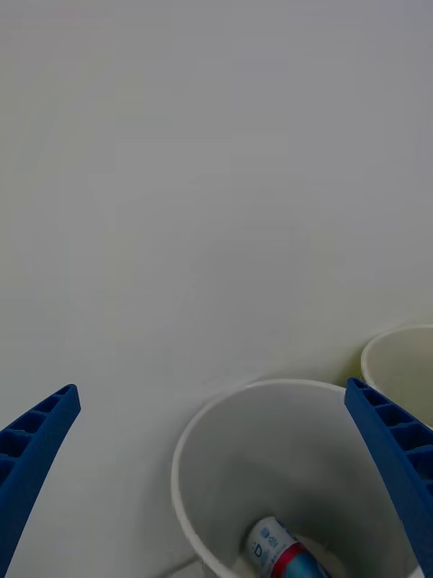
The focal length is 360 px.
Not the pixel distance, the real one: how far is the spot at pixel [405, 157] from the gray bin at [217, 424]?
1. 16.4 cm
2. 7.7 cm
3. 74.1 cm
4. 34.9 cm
4
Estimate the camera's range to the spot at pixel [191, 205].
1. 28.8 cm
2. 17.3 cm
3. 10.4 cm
1
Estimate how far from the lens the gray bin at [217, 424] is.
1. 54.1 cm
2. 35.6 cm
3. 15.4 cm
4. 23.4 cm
2
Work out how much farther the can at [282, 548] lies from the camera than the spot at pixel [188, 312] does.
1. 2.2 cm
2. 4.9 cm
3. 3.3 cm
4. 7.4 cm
2
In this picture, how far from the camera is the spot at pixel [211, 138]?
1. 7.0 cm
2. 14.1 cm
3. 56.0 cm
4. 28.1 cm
4
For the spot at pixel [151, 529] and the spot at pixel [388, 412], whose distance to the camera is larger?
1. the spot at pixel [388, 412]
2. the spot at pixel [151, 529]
2
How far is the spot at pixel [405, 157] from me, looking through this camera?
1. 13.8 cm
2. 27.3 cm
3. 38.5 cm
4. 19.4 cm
3
